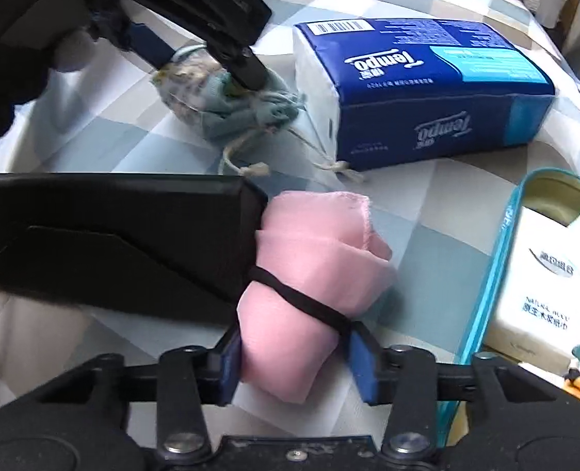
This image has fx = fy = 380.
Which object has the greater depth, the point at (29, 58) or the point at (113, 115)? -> the point at (113, 115)
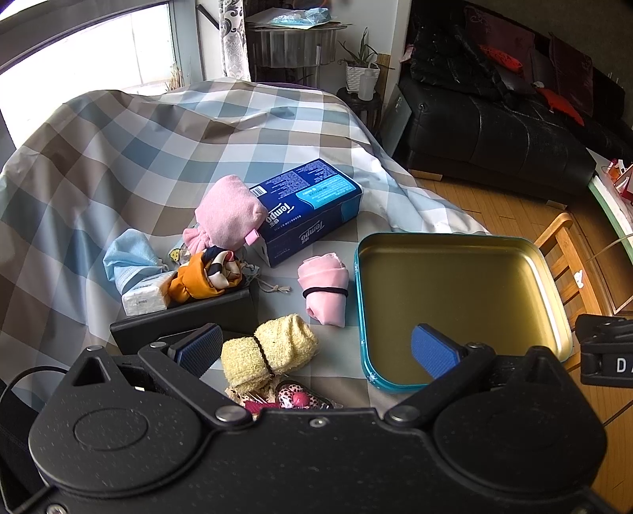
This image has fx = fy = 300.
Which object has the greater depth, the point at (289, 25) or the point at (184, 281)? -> the point at (289, 25)
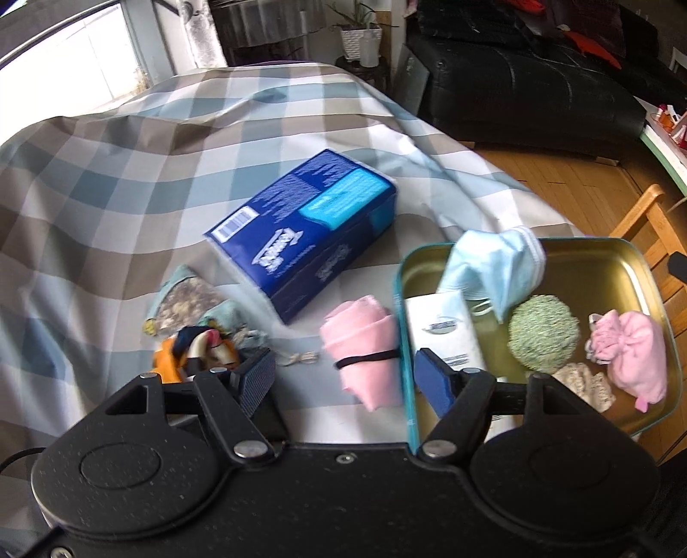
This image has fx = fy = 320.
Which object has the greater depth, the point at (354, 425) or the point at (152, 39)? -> the point at (152, 39)
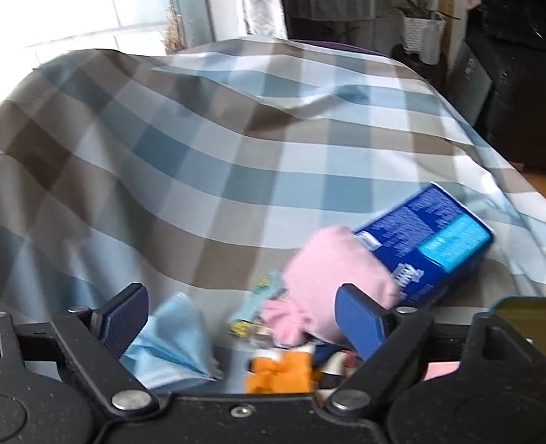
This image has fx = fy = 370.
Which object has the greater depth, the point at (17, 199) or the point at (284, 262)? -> the point at (284, 262)
